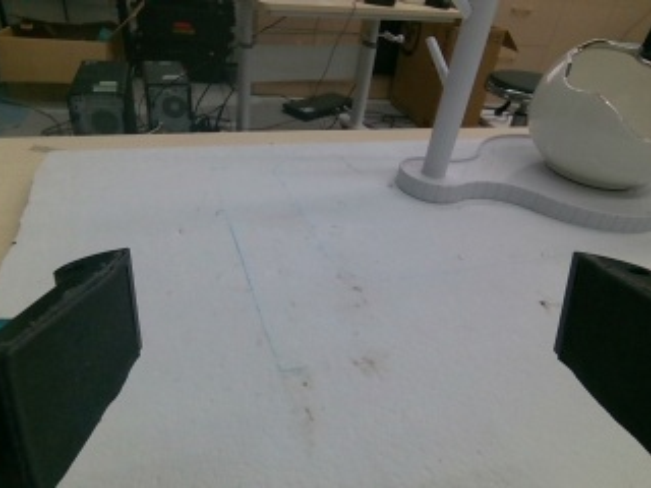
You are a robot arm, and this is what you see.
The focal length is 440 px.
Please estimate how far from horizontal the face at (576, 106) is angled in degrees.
87

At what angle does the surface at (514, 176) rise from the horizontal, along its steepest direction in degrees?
1

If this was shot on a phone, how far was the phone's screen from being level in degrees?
55

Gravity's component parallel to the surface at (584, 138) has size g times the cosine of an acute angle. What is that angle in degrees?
14

